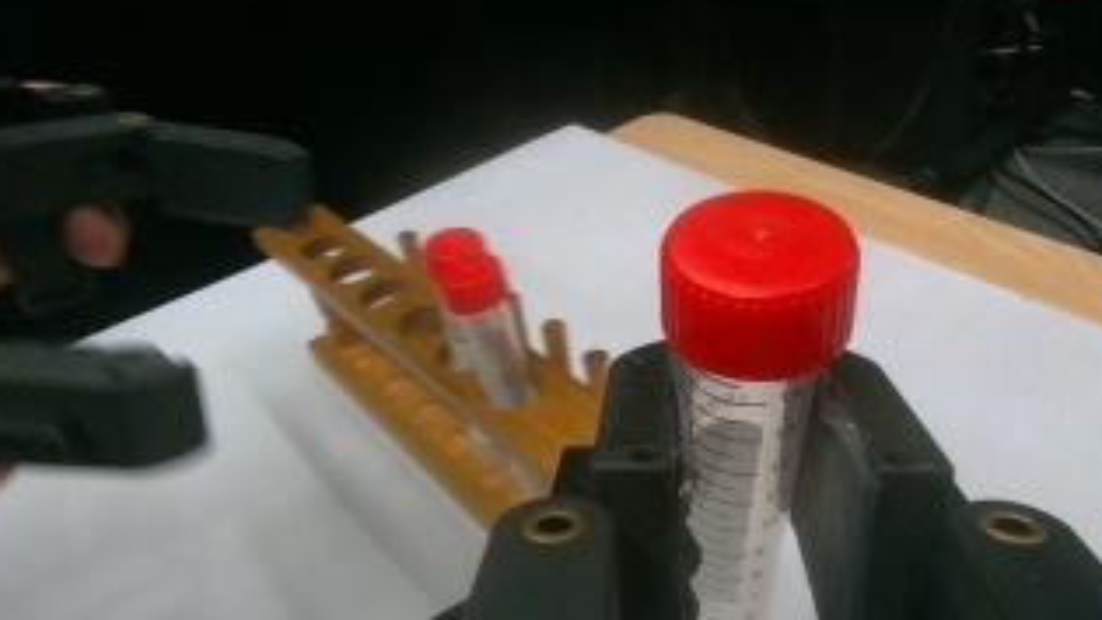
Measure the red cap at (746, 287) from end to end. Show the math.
Real span ≈ 1.8 cm
Edges: (662, 287), (855, 287)
Span in pixels = 855 - 662 = 193 px
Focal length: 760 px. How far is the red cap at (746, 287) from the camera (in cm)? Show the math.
Depth = focal length · real span / span in pixels = 760 · 1.8 / 193 = 7.1 cm
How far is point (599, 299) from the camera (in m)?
0.448
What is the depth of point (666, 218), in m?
0.512
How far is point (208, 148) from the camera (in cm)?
20.9
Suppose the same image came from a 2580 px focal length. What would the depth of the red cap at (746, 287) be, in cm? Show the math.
Depth = focal length · real span / span in pixels = 2580 · 1.8 / 193 = 24.1 cm
